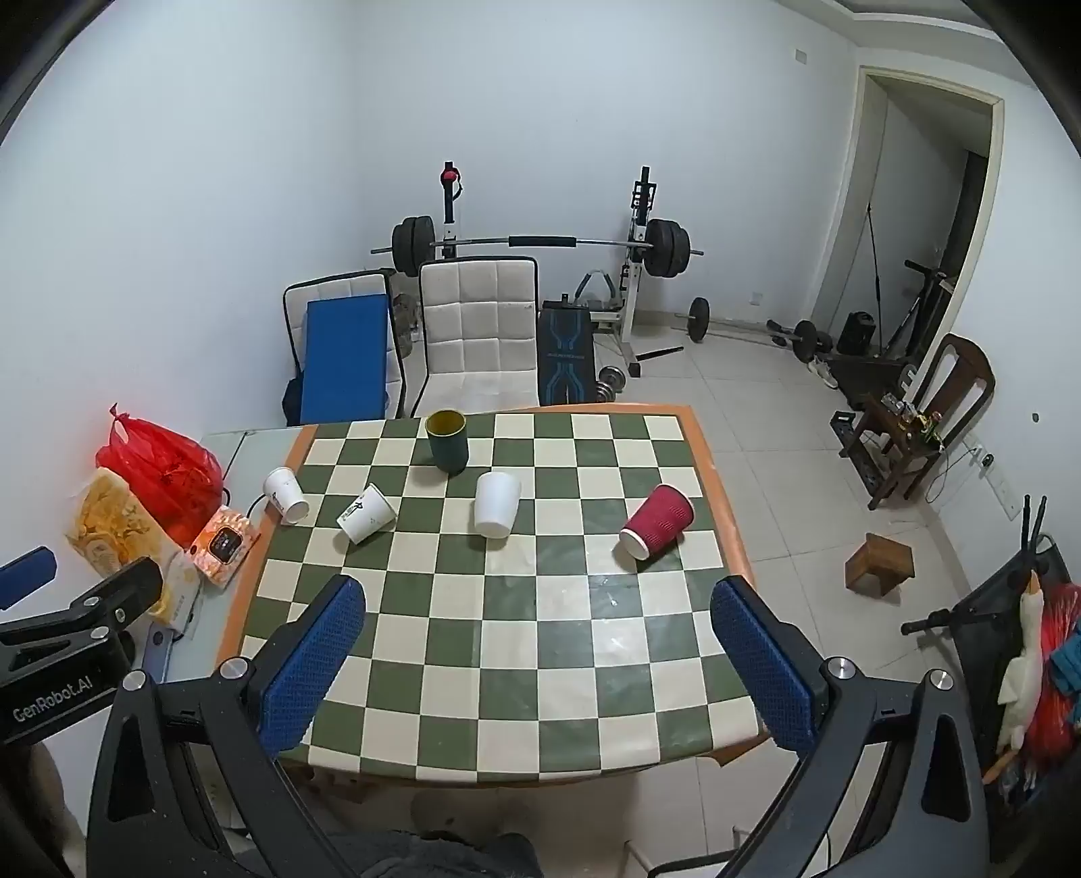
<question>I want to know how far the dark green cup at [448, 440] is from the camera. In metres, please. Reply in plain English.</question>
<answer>Estimated at 0.680m.</answer>
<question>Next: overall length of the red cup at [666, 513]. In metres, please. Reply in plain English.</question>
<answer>About 0.123m, I think.</answer>
